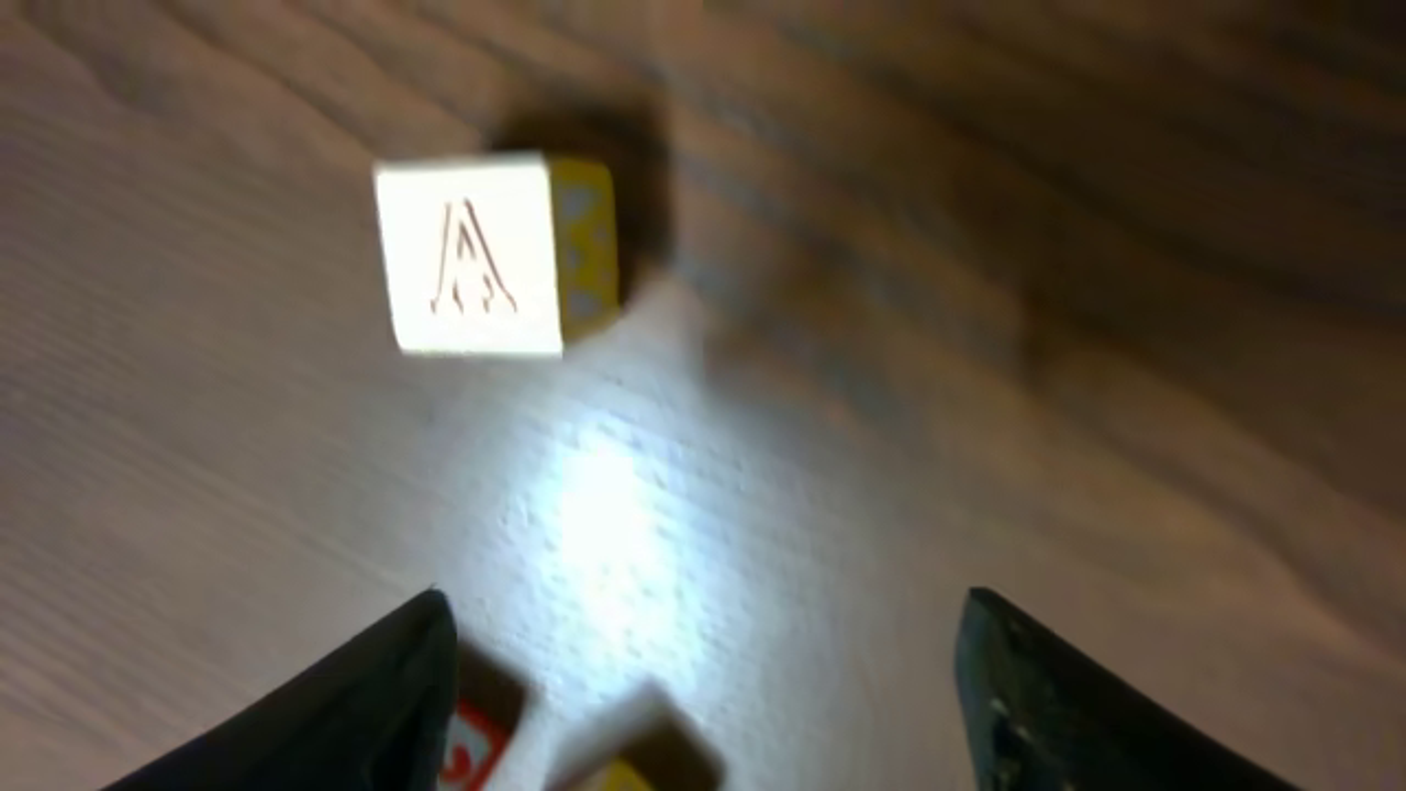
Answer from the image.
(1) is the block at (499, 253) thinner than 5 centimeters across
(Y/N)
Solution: Y
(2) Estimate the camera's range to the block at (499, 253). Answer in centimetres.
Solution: 11.1
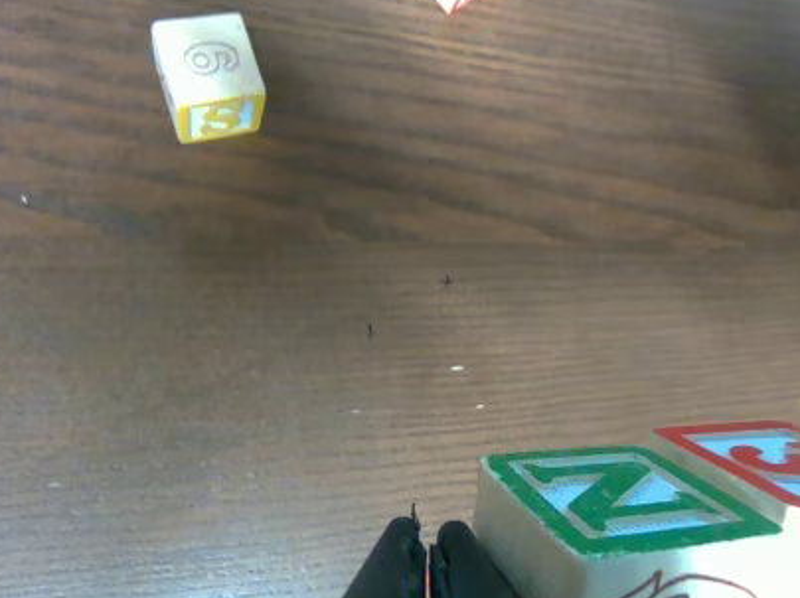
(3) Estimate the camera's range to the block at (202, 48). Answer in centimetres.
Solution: 21.3
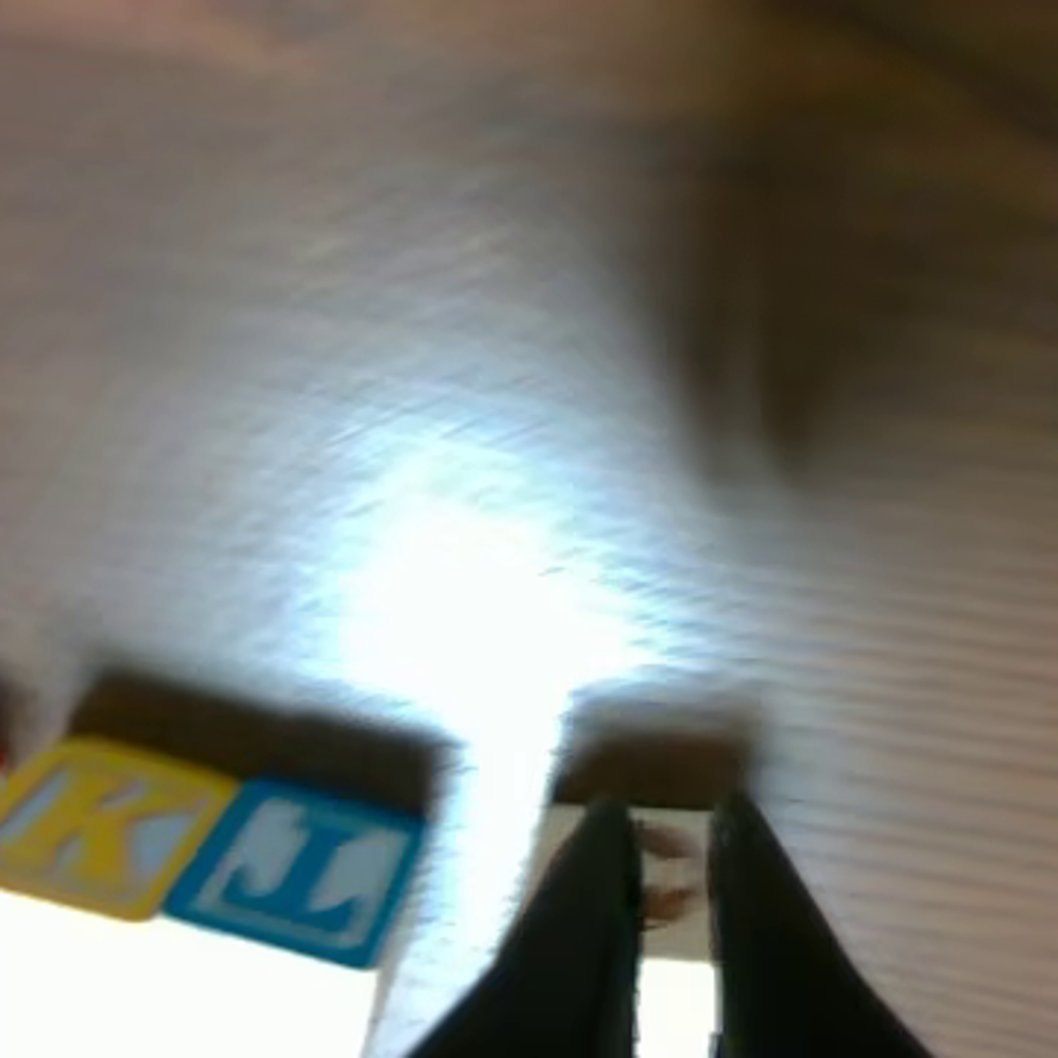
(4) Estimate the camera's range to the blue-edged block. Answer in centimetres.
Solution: 13.1
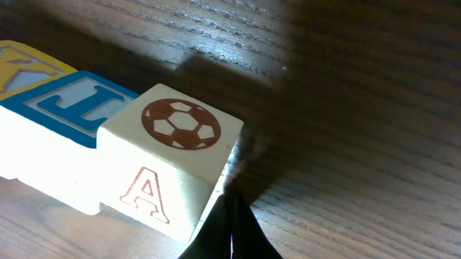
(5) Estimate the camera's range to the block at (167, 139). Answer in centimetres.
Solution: 6.1
